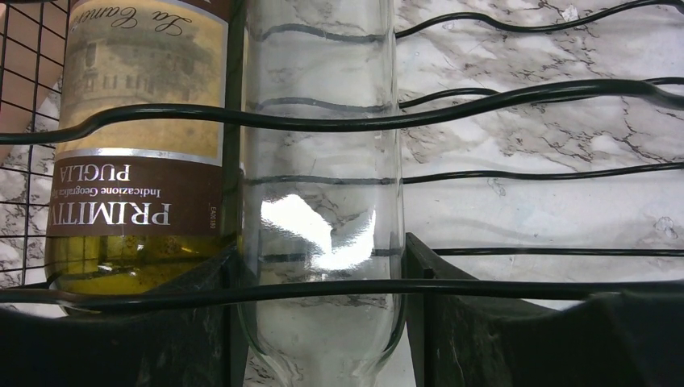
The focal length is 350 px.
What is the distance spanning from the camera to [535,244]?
0.180 m

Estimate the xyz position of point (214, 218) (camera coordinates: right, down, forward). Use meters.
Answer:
(-0.048, 0.008, 0.129)

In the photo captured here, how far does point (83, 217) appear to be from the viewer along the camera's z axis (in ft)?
0.369

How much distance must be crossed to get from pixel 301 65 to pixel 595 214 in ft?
0.539

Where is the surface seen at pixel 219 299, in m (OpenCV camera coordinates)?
(-0.027, 0.023, 0.077)

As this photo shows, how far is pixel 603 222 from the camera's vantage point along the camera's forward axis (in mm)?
178

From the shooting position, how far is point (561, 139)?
0.184 m

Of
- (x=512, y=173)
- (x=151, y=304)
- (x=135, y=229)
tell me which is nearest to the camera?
(x=151, y=304)

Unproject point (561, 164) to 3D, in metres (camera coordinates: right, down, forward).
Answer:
(0.115, -0.017, 0.183)

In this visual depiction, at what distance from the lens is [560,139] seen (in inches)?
7.25

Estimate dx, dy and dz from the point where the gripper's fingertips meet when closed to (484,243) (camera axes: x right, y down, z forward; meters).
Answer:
(0.079, 0.006, 0.033)

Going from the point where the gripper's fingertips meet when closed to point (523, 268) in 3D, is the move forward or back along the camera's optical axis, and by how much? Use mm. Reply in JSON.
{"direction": "forward", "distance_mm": 30}

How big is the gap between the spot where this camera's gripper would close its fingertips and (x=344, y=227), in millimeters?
35

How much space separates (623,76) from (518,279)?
0.402 ft

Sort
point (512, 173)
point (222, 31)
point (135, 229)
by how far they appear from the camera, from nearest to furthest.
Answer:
point (135, 229)
point (222, 31)
point (512, 173)

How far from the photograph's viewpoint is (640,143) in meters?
0.180

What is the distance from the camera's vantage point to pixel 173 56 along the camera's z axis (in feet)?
0.408

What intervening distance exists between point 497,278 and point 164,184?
0.526ft

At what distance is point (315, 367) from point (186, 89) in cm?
10.7

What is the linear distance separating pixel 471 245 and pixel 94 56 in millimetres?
181

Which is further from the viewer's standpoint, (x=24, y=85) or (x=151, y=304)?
(x=24, y=85)

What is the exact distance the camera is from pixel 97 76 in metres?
0.118

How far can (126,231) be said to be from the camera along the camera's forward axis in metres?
0.113

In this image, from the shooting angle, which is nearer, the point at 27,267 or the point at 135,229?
the point at 135,229

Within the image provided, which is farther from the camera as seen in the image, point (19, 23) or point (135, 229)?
point (19, 23)

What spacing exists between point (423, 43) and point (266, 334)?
170mm

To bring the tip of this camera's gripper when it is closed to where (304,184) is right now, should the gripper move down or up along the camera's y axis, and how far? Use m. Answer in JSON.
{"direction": "up", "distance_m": 0.023}
